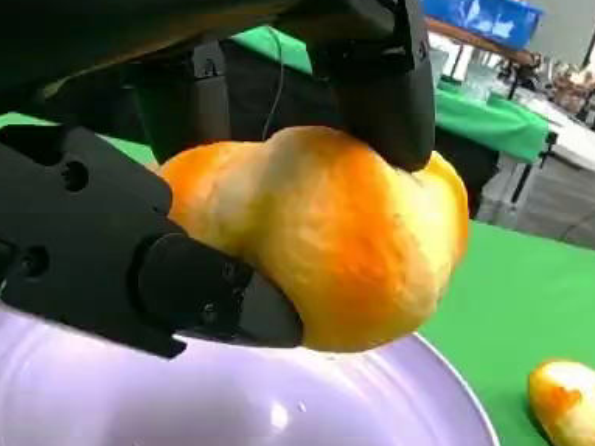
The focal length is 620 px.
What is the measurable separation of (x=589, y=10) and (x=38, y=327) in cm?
123.7

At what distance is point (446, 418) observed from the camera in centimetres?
26.0

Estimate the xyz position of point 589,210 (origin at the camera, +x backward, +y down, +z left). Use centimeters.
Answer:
(-278.6, -5.7, -135.9)

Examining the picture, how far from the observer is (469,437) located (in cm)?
24.6

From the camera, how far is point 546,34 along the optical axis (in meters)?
1.268

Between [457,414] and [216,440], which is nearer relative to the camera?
[216,440]

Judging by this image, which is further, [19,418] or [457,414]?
[457,414]

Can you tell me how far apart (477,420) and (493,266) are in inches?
11.12

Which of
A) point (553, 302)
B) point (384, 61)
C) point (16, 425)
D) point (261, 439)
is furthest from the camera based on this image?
point (553, 302)

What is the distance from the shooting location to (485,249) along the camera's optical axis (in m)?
0.547

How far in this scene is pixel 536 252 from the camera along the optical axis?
594mm

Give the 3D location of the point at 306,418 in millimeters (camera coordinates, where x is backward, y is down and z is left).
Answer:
(-252, 78, -4)

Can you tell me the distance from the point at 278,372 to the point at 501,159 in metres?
0.771

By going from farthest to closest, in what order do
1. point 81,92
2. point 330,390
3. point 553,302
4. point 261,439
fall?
point 81,92 > point 553,302 > point 330,390 > point 261,439

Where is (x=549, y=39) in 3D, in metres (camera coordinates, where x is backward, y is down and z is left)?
(-1.261, -0.396, -0.542)

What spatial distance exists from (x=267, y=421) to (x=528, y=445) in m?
0.126

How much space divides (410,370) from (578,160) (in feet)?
2.843

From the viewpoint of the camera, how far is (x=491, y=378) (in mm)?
333

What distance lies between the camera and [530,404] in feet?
0.998

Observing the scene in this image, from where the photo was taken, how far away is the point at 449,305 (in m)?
0.410

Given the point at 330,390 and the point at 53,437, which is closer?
the point at 53,437

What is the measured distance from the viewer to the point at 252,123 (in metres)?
0.878

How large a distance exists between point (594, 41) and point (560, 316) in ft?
3.024
